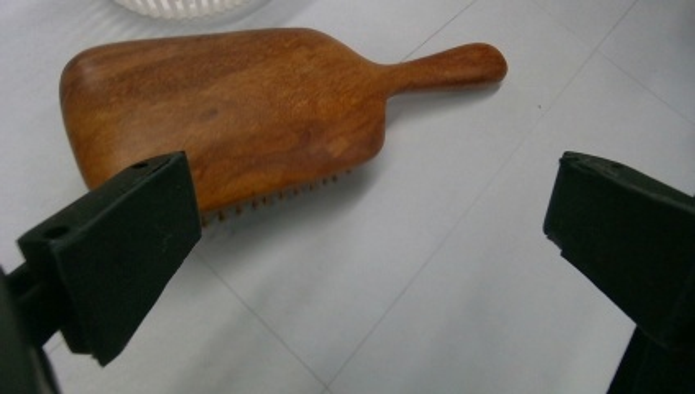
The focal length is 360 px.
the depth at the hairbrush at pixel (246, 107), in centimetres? 14.4 cm
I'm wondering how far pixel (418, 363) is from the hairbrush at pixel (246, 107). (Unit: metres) 0.138 m
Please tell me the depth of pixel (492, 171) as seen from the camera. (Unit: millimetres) 213 mm
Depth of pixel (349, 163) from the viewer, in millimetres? 163 mm
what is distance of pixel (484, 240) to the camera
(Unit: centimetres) 19.5 cm
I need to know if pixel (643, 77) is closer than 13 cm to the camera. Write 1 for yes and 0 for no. 0
